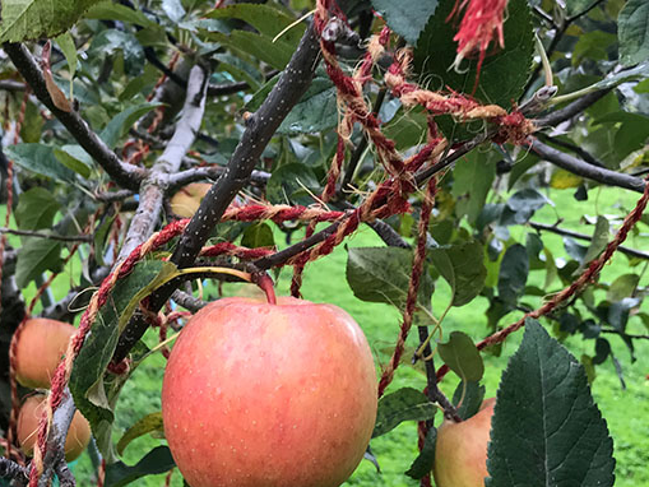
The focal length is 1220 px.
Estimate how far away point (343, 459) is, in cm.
48.5
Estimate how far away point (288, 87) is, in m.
0.421
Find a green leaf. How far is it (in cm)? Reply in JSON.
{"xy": [548, 441], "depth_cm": 43.6}
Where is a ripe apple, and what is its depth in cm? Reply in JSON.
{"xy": [269, 399], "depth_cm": 46.8}
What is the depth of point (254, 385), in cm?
46.8
